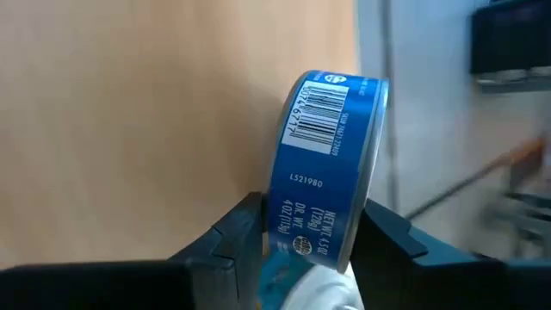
What depth would a depth sensor at the camera report for the blue tin at <331, 147>? [centimetres] A rough figure will do. 8 cm.
Give me the width of the blue tin at <331, 147>, please. [centimetres] A rough figure will do. 3 cm.
Before I go further, how long is the blue tin at <331, 147>? [centimetres] A rough figure will do. 6 cm.
